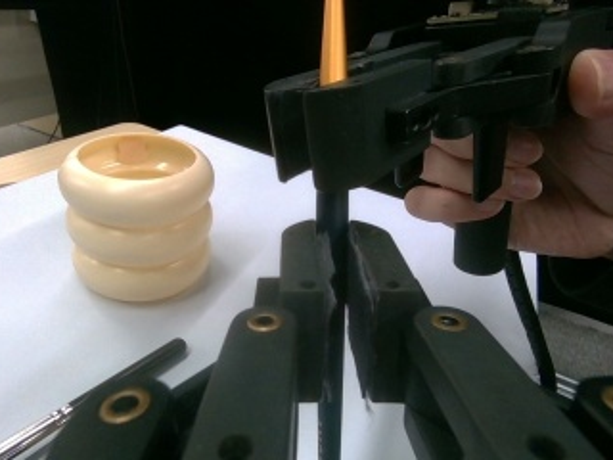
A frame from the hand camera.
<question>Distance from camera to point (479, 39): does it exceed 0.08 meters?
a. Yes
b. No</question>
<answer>a</answer>
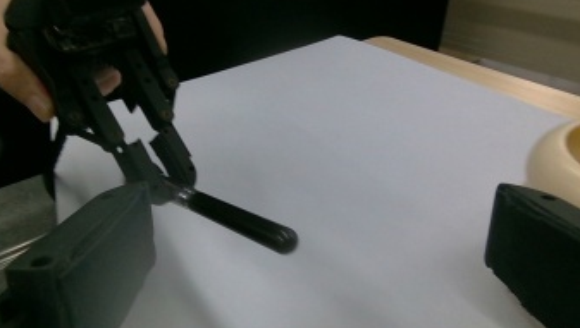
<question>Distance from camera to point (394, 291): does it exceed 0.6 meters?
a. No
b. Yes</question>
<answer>a</answer>
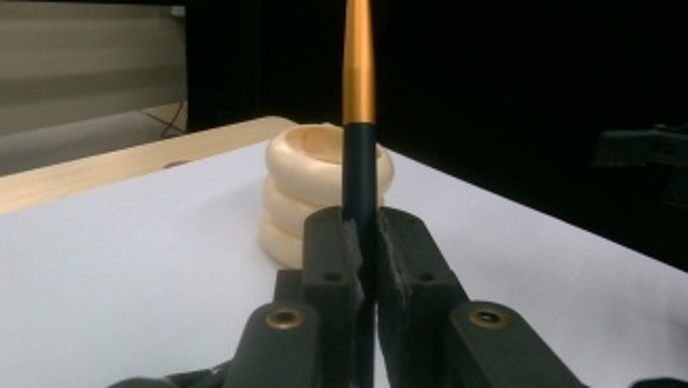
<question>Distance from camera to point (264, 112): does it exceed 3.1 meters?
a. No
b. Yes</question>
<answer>a</answer>
